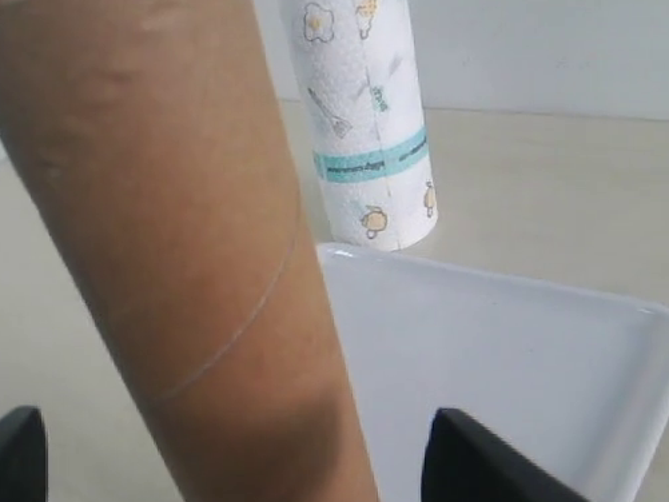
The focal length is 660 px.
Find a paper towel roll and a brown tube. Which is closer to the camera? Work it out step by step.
Paper towel roll: at (349, 31), depth ≈ 41.4 cm
Brown tube: at (127, 95), depth ≈ 9.8 cm
Comparison: 9.8 < 41.4
Answer: brown tube
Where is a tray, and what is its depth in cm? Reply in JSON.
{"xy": [560, 366], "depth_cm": 35.1}
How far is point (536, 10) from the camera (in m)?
0.562
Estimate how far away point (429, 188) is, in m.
0.490
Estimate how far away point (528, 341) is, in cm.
37.3
